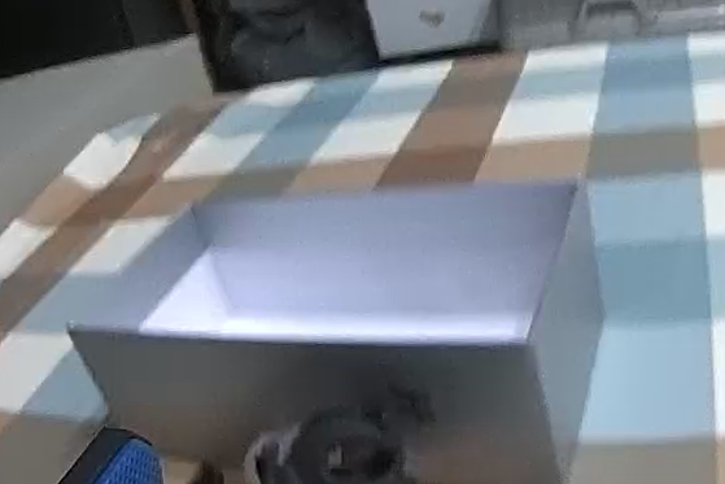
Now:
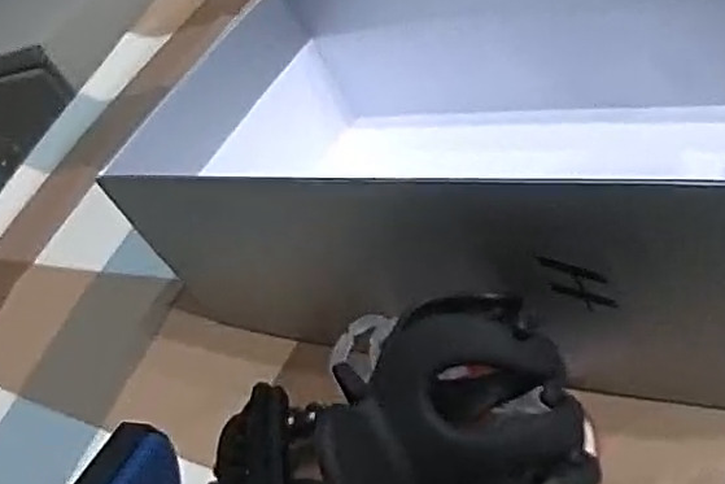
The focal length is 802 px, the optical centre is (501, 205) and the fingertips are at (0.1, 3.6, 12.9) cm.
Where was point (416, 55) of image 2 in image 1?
[284, 269]
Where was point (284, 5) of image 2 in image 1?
[194, 223]
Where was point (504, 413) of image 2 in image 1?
[373, 473]
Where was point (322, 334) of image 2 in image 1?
[222, 456]
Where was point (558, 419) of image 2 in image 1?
[403, 483]
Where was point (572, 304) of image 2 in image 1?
[409, 419]
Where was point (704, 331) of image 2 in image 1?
[488, 440]
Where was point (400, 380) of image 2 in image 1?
[305, 455]
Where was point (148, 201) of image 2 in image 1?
[98, 349]
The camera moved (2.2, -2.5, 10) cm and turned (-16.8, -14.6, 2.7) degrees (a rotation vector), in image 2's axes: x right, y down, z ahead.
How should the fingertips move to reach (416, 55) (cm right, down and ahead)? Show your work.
Same point in image 1: (284, 269)
Lens distortion: too large to triangulate
Depth by eye ≈ 25.7 cm
Right of the camera = (x − centre x) × depth / focal length = (416 − 501) × 25.7 / 802 = -2.7 cm
Down from the camera = (y − centre y) × depth / focal length = (55 − 205) × 25.7 / 802 = -4.8 cm
From the fingertips = (right, down, depth) − fingertips = (-2.7, -4.8, 25.7) − (0.1, 3.6, 12.9) = (-2.8, -8.4, 12.8) cm
Is that point where the fingertips would close? no
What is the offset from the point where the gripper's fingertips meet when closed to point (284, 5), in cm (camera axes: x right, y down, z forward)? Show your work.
Same point in image 1: (194, 223)
Lens distortion: too large to triangulate
Depth by eye ≈ 26.0 cm
Right of the camera ≈ -7.4 cm
Down from the camera ≈ -6.8 cm
From the fingertips = (right, down, depth) − fingertips = (-7.4, -6.8, 26.0) − (0.1, 3.6, 12.9) = (-7.5, -10.4, 13.1) cm
Is that point where the fingertips would close? no
